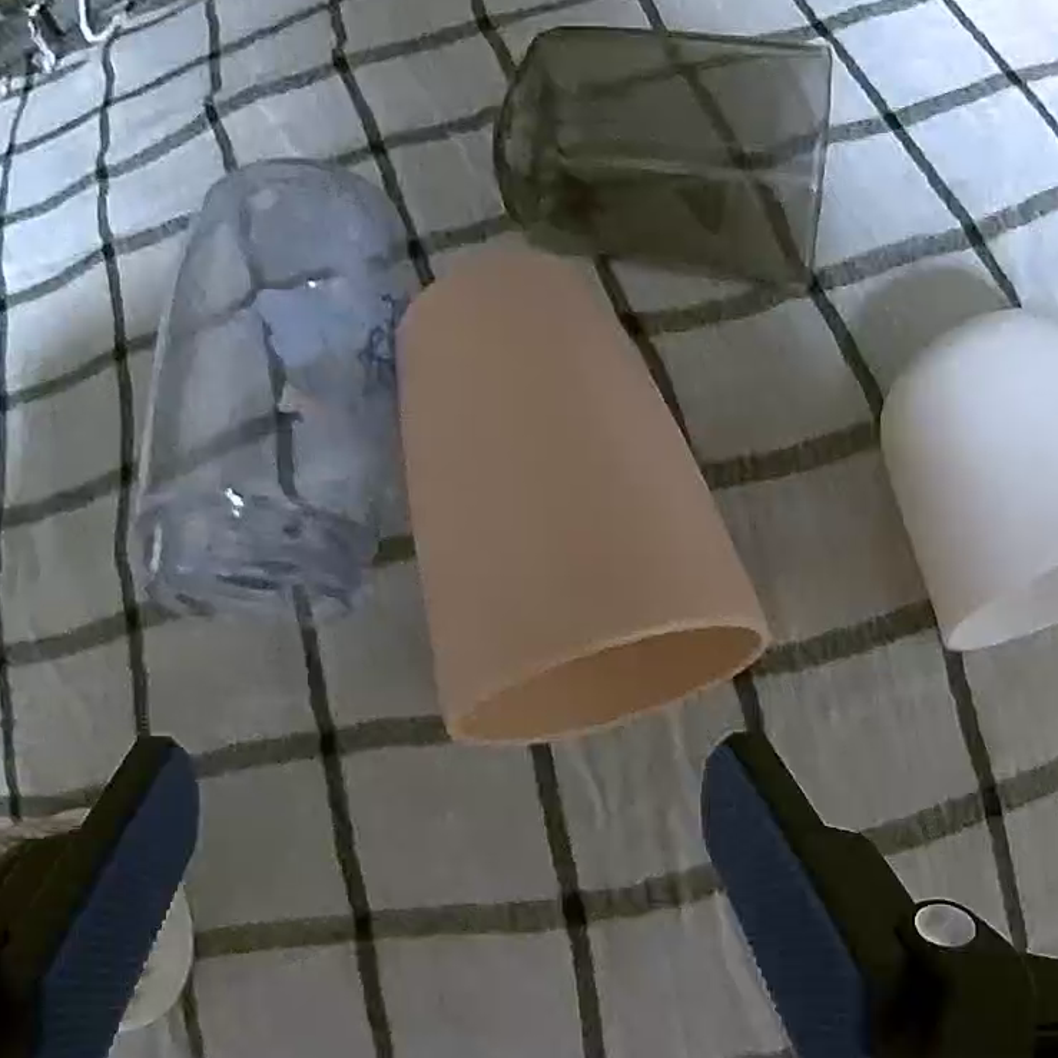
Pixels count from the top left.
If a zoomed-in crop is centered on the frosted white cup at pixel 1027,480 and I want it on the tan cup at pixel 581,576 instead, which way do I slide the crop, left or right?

left

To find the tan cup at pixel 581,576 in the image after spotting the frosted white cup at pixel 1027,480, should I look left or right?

left

